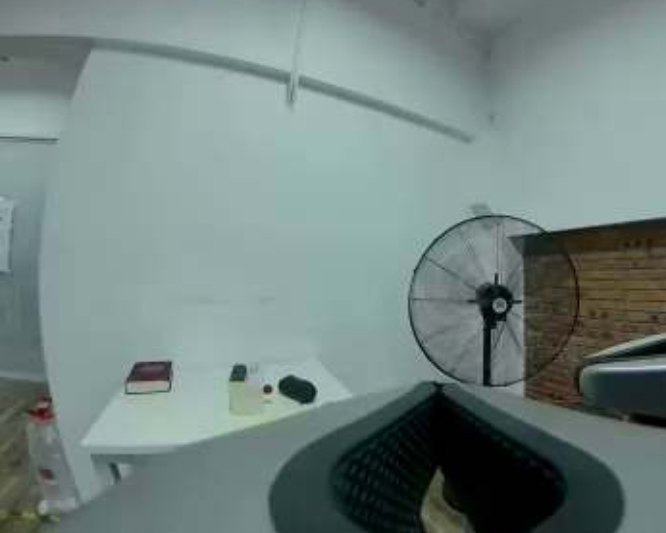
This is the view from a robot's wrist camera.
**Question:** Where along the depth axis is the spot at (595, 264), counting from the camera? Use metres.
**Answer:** 1.152m from the camera.

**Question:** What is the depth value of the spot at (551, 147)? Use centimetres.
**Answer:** Looks like 128.2cm.

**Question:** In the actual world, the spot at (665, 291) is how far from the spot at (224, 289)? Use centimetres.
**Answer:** Straight line: 204.3cm.

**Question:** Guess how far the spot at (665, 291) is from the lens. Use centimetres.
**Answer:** 79.6cm, roughly.

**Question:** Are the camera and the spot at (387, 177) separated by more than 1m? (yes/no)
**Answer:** Yes.

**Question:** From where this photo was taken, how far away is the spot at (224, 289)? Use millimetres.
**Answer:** Roughly 1245mm.

